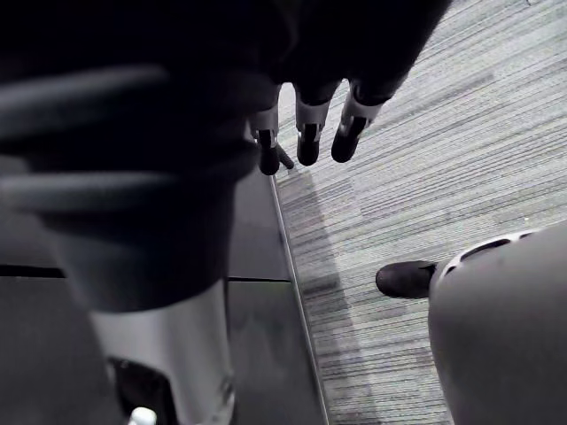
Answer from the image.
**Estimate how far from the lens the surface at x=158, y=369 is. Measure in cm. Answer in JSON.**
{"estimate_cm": 7.4}

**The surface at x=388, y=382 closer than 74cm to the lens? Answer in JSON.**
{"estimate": true}

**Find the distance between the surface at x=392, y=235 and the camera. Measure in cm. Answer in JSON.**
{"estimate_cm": 59.7}

